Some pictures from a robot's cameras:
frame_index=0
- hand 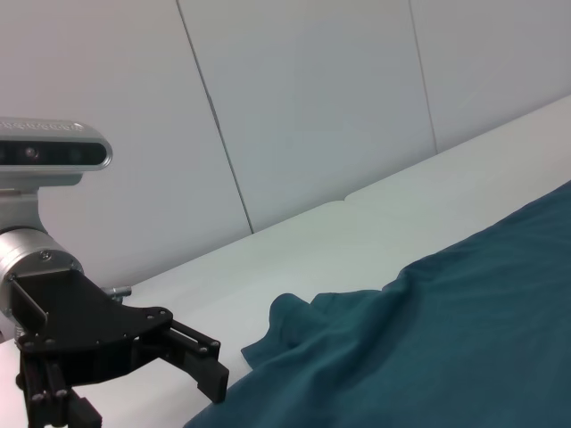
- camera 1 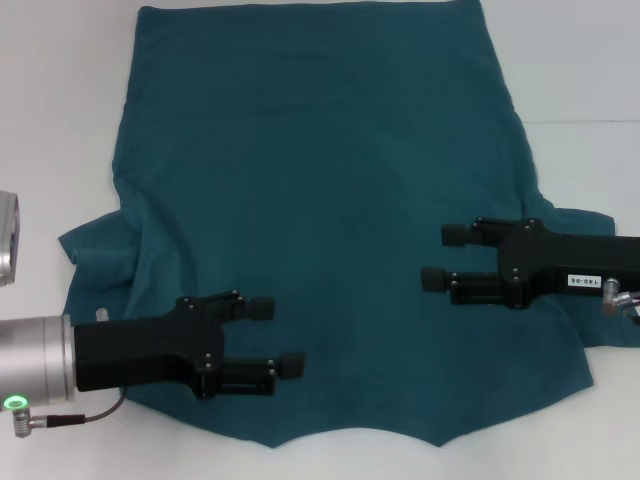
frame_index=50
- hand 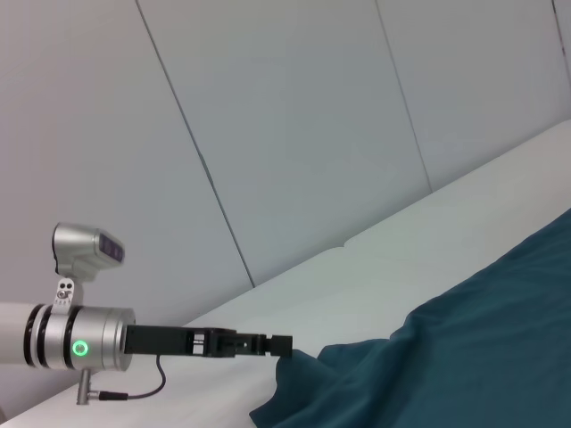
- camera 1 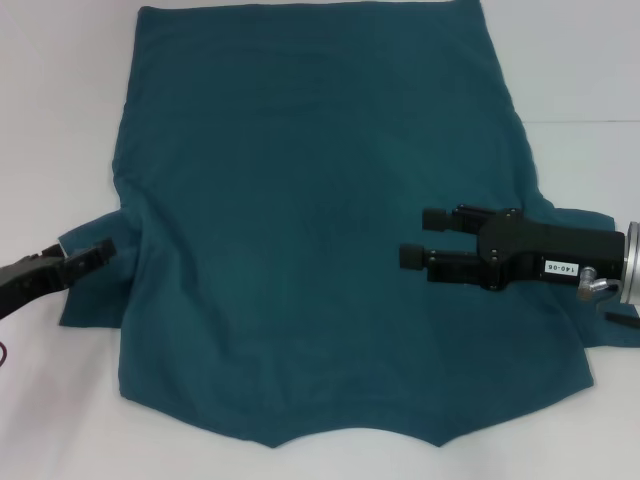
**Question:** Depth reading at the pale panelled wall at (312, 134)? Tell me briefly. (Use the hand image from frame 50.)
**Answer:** About 34.8 in.

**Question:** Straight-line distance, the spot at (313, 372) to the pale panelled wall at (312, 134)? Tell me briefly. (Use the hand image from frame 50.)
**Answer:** Best guess: 18.2 in.

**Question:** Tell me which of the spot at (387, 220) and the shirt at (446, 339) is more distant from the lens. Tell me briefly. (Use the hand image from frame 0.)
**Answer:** the spot at (387, 220)

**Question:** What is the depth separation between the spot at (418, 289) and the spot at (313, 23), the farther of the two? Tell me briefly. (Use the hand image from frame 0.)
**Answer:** 11.6 in farther.

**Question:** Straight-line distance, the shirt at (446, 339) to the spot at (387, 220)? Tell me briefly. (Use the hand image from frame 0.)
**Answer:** Around 12.3 in, point to point.

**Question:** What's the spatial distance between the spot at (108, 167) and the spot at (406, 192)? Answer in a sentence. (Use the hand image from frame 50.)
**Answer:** I get 20.2 in.

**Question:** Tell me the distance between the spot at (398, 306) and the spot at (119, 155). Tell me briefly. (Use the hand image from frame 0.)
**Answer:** About 18.4 in, straight-line.

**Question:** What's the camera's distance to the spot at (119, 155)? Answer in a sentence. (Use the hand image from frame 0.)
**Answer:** The depth is 30.8 in.

